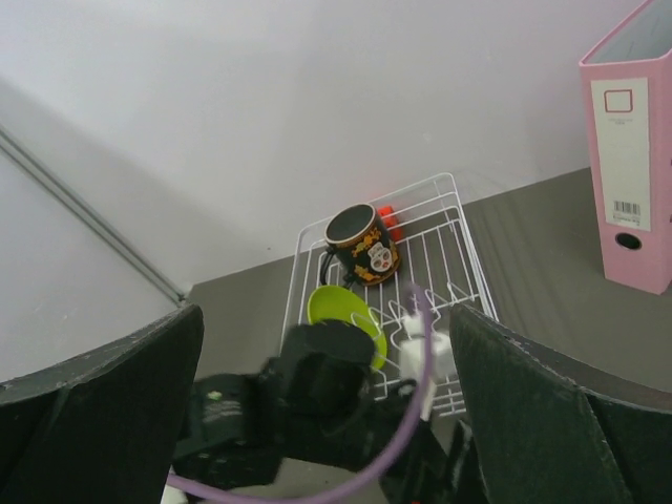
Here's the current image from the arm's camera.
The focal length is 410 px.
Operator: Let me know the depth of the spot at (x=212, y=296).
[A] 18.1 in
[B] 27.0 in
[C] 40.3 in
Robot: [C]
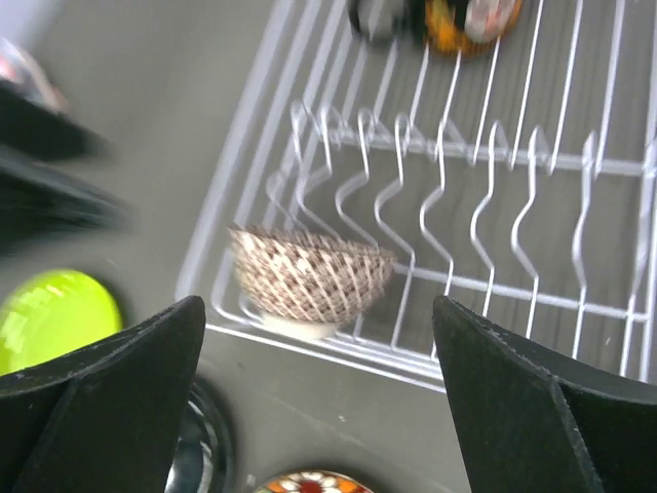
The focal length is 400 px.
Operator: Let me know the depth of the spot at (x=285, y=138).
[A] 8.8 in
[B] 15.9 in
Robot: [B]
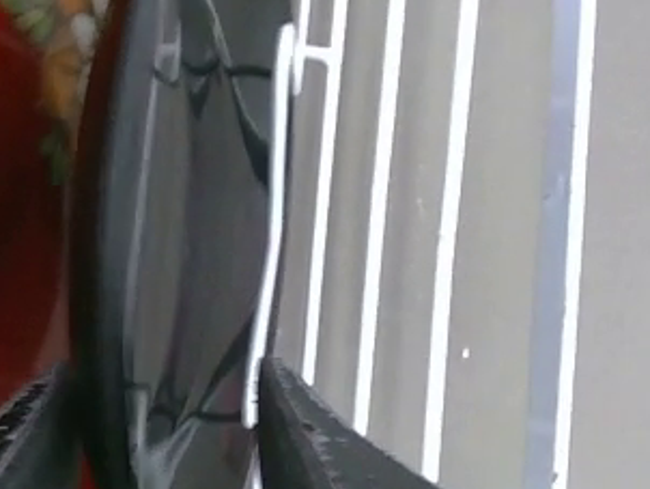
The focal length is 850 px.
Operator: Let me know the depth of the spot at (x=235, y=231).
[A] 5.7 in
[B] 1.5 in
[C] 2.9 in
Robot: [A]
